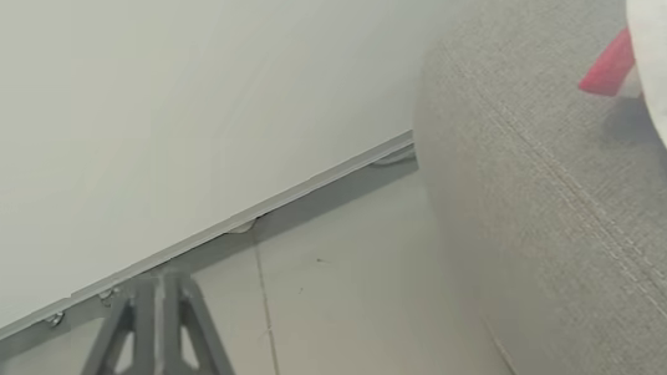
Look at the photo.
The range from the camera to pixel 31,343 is 37.0 inches.
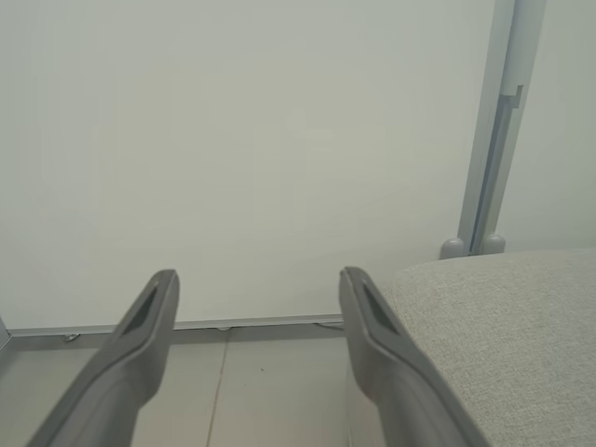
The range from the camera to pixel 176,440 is 25.2 inches.
